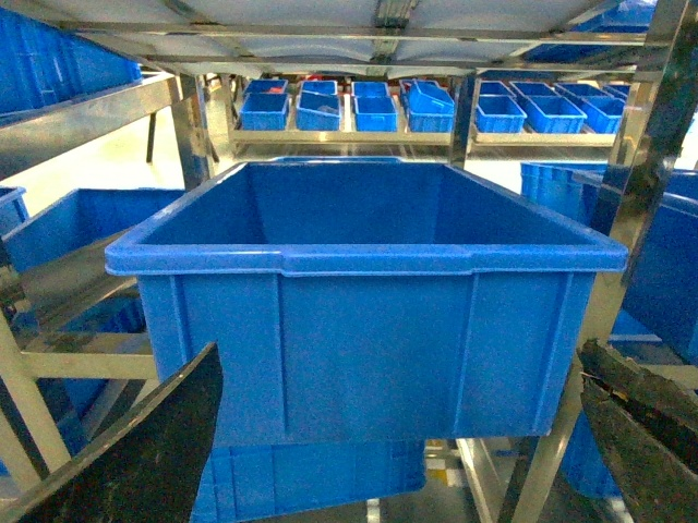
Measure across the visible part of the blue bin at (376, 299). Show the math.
True size ≈ 31.3 cm
Endpoints: (144, 308), (588, 292)
Size in the image = √((588 − 144)² + (308 − 292)²) = 444 px
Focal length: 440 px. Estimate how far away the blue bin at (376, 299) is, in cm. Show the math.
Distance from the camera = focal length × true size ÷ size in the image = 440 × 31.3 ÷ 444 = 31.0 cm
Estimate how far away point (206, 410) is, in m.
0.092
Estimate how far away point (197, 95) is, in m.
1.001
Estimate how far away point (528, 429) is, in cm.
36.5
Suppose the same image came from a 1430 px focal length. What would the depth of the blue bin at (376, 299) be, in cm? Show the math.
Distance from the camera = focal length × true size ÷ size in the image = 1430 × 31.3 ÷ 444 = 100.8 cm
